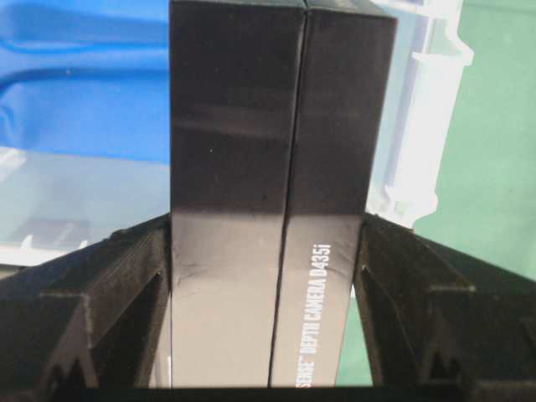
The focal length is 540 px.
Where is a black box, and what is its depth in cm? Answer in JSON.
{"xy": [348, 33], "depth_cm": 11.8}
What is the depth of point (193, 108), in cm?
12.5
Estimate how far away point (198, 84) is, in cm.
12.2
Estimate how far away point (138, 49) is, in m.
0.390
